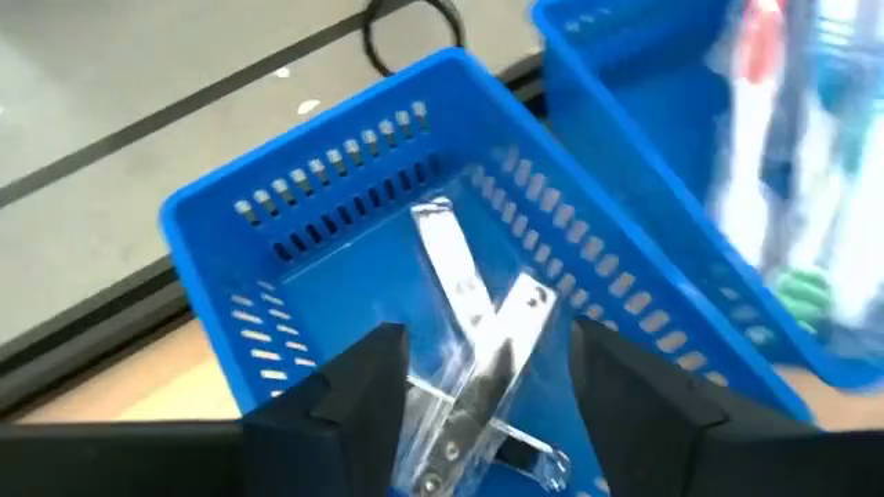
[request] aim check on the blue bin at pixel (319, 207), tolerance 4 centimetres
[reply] nope
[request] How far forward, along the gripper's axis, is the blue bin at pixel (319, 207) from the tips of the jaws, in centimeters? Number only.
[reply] 6.6
